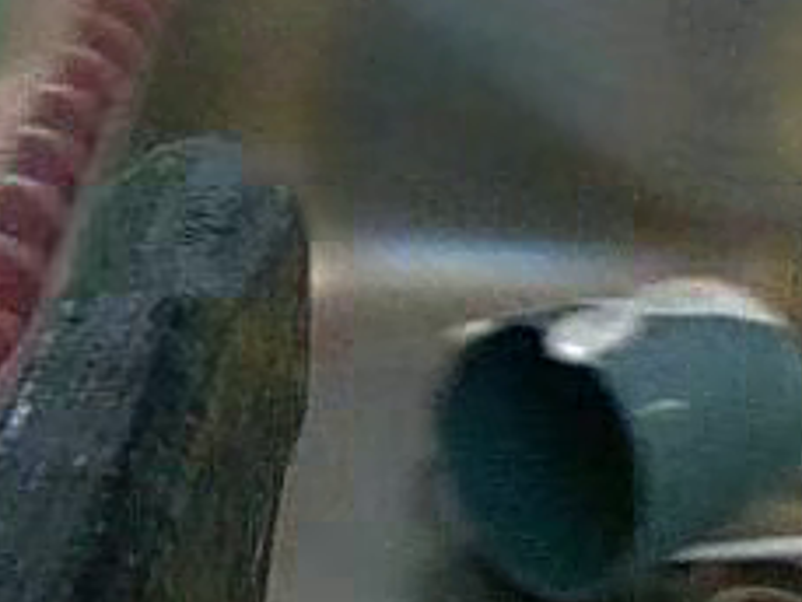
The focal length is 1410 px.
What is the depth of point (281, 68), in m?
0.45
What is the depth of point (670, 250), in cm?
52.8
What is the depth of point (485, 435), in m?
0.42
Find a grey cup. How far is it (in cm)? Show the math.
Pixel: (625, 428)
Edges: (451, 482), (799, 403)
Span in pixels = sqrt((799 - 451)**2 + (482 - 403)**2) = 357 px
Actual span ~ 10.8 cm
Depth = focal length * actual span / span in pixels = 1410 * 10.8 / 357 = 42.7 cm
